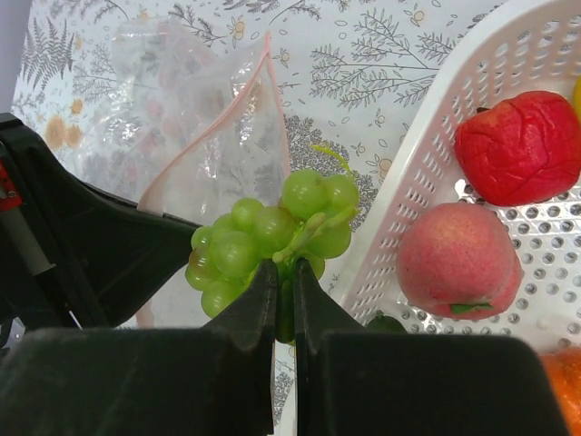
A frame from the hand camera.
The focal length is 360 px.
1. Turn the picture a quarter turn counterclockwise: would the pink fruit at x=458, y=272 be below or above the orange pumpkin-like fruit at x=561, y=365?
below
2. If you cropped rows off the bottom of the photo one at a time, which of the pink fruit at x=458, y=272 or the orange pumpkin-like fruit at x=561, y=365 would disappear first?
the orange pumpkin-like fruit
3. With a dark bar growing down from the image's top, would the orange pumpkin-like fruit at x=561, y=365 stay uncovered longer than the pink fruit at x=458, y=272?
yes
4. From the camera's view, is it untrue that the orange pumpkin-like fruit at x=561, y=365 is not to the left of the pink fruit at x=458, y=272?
no
